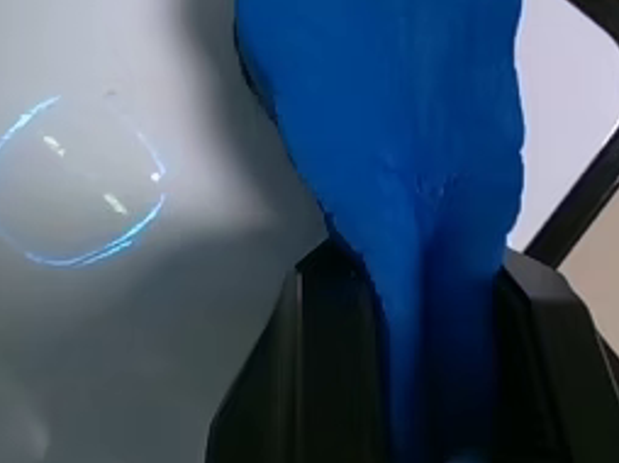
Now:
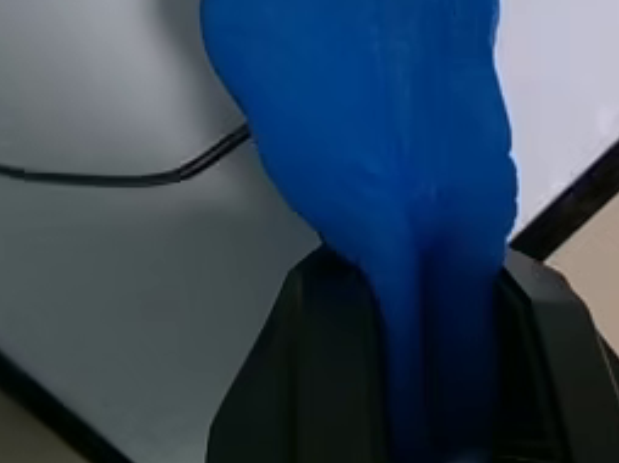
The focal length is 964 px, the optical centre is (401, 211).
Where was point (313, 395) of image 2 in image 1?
on the gripper
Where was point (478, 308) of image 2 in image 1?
on the gripper
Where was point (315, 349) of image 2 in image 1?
on the gripper
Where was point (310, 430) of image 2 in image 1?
on the gripper
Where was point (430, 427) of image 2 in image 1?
on the gripper
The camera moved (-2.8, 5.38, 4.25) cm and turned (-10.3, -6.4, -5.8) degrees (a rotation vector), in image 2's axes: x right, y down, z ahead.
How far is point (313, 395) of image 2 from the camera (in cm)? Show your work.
Match in image 1: it moves with the camera, so can't triangulate
Depth by eye ~ 9.0 cm
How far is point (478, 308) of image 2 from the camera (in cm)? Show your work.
Match in image 1: it moves with the camera, so can't triangulate
Depth by eye ~ 11.0 cm
